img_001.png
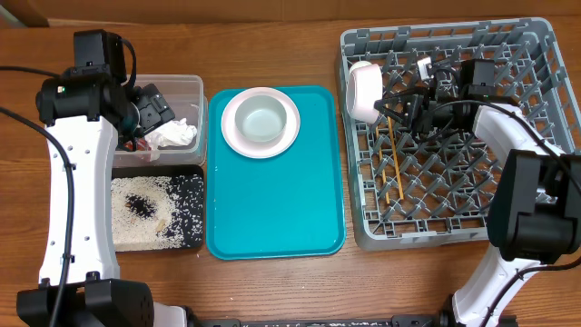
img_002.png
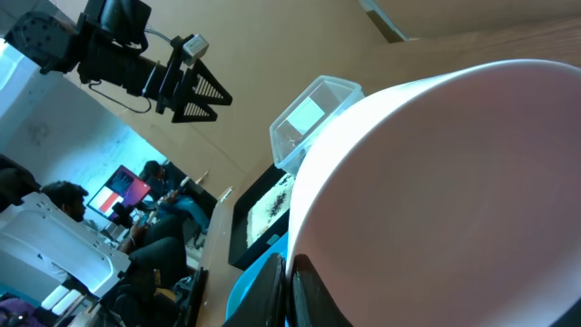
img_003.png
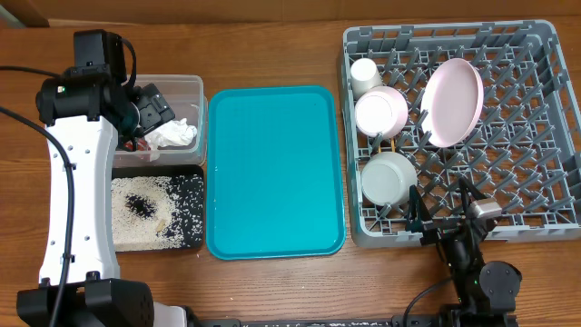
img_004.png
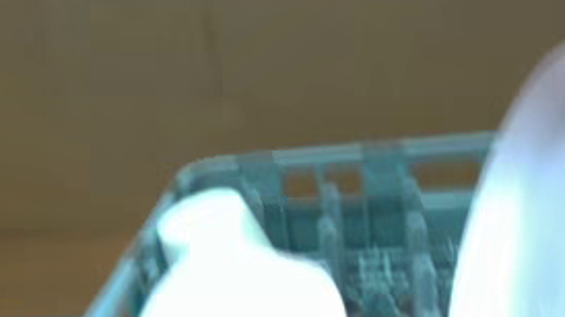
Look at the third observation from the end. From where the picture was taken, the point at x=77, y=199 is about one thousand nine hundred ninety millimetres away.
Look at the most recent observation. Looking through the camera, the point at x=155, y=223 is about four hundred eighteen millimetres away.
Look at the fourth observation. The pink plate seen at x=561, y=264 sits two hundred ninety-three millimetres from the camera.
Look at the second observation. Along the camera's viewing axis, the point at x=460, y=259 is one hundred forty-four millimetres out.
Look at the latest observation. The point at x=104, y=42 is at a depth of six hundred eight millimetres.
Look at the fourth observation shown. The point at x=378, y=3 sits five hundred sixty-five millimetres from the camera.
